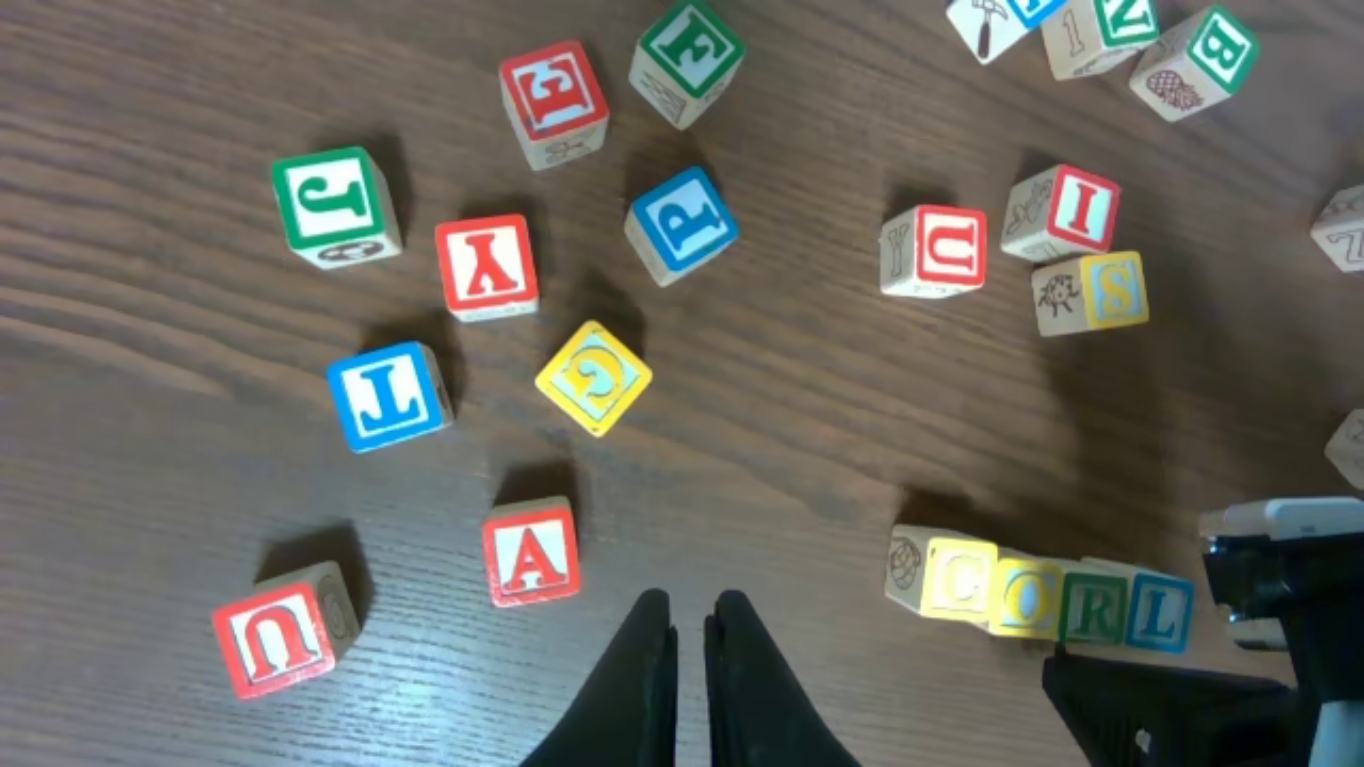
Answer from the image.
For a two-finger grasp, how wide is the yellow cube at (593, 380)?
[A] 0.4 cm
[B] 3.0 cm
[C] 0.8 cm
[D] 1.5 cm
B

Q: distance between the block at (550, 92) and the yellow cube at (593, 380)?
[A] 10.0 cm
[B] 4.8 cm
A

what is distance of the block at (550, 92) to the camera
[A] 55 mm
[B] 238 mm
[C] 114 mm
B

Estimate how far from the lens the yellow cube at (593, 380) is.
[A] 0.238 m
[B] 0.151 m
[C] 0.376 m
A

